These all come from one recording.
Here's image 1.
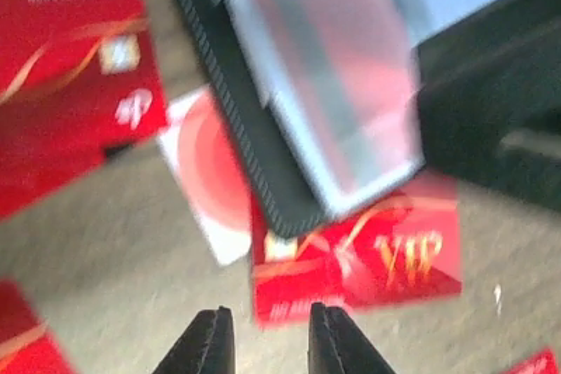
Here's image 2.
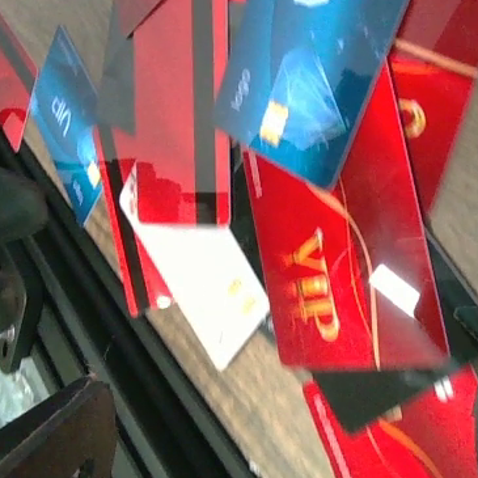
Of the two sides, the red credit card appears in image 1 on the left.
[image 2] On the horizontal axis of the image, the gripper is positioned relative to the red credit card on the left.
